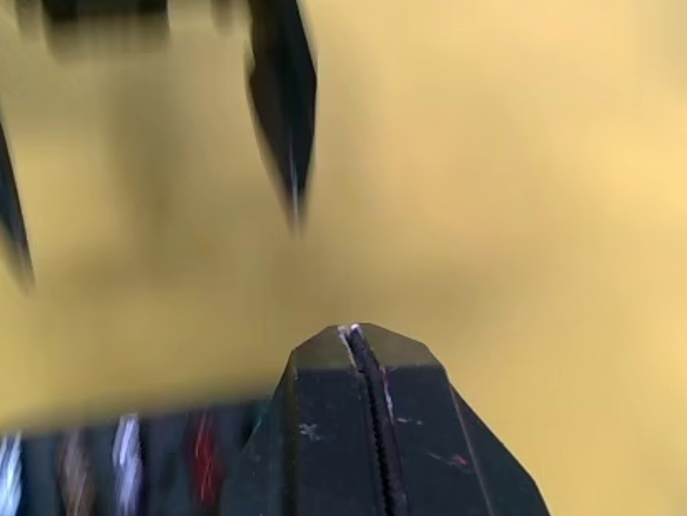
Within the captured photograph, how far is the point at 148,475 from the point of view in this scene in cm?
15.7

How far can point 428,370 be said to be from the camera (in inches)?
3.05

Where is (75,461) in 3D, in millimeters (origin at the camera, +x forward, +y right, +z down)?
(154, -66, 50)

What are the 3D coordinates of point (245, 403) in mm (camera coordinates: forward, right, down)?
(176, -27, 40)

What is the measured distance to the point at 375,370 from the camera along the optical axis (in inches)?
3.01

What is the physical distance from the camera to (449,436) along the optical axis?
0.07m

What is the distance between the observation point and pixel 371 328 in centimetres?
9.2

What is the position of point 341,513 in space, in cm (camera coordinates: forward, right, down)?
(5.9, 0.0, 2.3)

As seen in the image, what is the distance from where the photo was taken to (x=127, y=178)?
23.8cm

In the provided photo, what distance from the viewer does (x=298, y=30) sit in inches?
7.60

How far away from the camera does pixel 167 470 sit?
0.16 metres

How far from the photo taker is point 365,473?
0.06 metres
